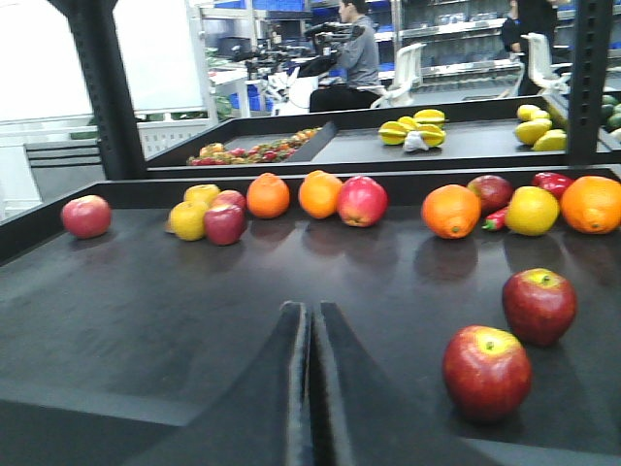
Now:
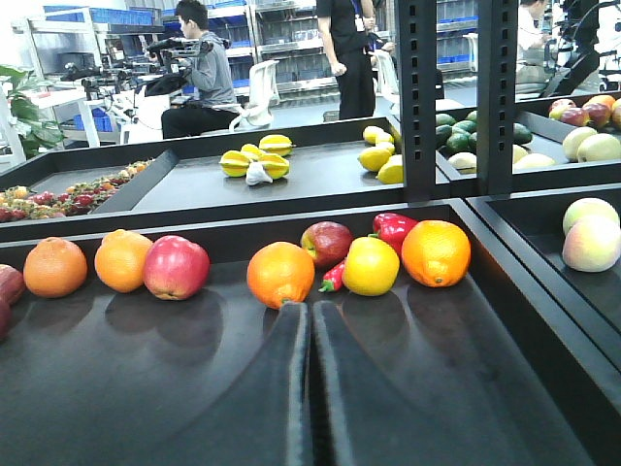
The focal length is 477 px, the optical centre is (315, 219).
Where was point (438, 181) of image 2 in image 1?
[598, 150]
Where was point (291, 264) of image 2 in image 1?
[462, 201]
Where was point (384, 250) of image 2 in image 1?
[546, 198]
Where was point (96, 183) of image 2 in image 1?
[277, 144]
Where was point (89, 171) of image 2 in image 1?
[264, 136]
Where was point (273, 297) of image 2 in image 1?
[444, 226]
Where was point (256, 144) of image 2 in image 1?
[411, 117]
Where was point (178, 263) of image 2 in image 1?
[365, 197]
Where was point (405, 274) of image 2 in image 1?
[561, 222]
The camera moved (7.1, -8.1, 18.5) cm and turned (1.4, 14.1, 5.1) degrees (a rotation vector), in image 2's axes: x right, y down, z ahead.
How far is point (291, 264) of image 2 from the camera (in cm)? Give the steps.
In image 1: (462, 201)
Lens distortion: small
With the camera's turn undone = (462, 201) rotated by (-1.4, -14.1, -5.1) degrees = (339, 206)
Disparity in y = 206 - 264 = -58 px
Pixels from centre = 206 - 219 = -13 px
Depth = (focal length × move down - pixels from centre × move ahead) / disparity = (477 × (-8.1) - (-13) × 18.5) / (-58) = (-3863.7 - (-240.5)) / (-58) = -3623.2 / (-58) = 62.5 cm
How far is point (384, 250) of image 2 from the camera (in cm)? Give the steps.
In image 1: (546, 198)
Lens distortion: small
With the camera's turn undone = (546, 198) rotated by (-1.4, -14.1, -5.1) degrees = (412, 197)
Disparity in y = 197 - 250 = -53 px
Pixels from centre = 197 - 219 = -22 px
Depth = (focal length × move down - pixels from centre × move ahead) / disparity = (477 × (-8.1) - (-22) × 18.5) / (-53) = (-3863.7 - (-407)) / (-53) = -3456.7 / (-53) = 65.2 cm
